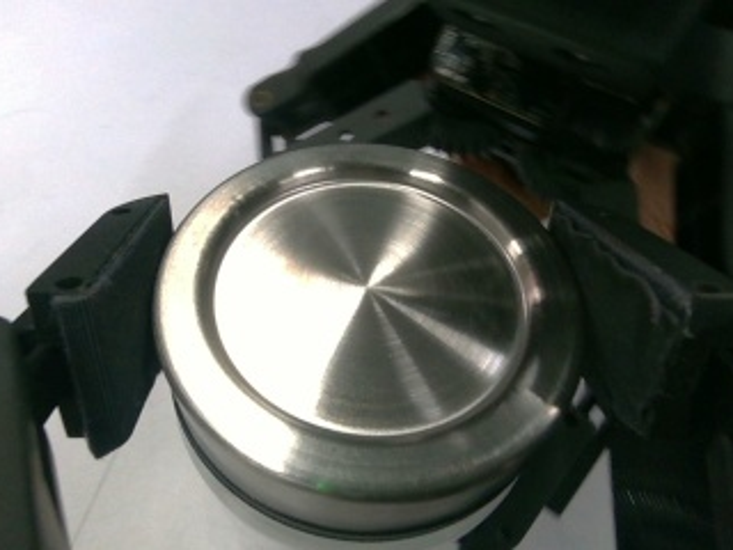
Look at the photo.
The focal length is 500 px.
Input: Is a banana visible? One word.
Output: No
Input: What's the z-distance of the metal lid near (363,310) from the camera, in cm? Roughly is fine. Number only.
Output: 8
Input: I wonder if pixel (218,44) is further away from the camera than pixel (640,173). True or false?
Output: true
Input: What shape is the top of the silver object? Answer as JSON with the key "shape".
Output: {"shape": "round"}
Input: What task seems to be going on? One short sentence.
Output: A gripper seems to be grasping a round, silver metal object.
